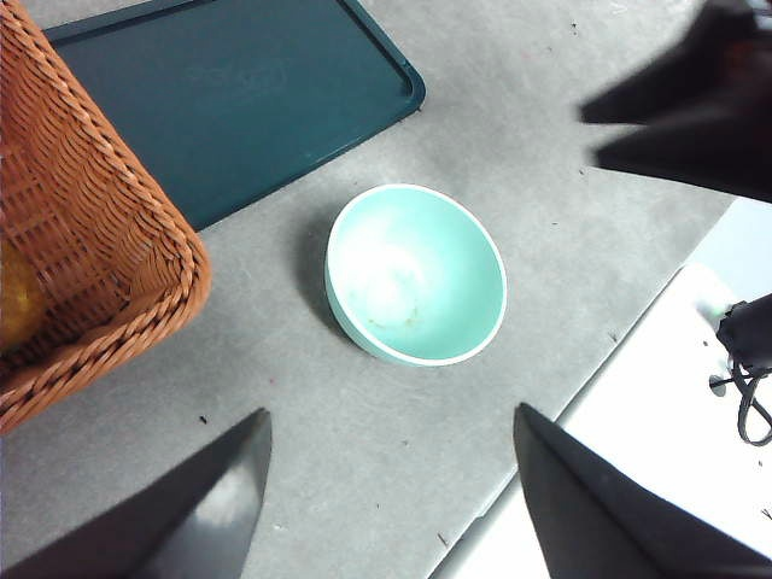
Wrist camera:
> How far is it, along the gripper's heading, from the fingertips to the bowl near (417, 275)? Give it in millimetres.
275 mm.
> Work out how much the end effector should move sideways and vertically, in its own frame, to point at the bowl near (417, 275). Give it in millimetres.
16 mm to the right, then 60 mm down.
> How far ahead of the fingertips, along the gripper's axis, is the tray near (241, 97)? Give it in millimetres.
314 mm.
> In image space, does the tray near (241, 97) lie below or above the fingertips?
Above.
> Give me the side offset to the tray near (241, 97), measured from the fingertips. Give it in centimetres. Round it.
11 cm to the left.
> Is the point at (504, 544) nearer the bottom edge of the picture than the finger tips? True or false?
True.
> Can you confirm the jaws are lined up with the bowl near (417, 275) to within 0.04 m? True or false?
False.
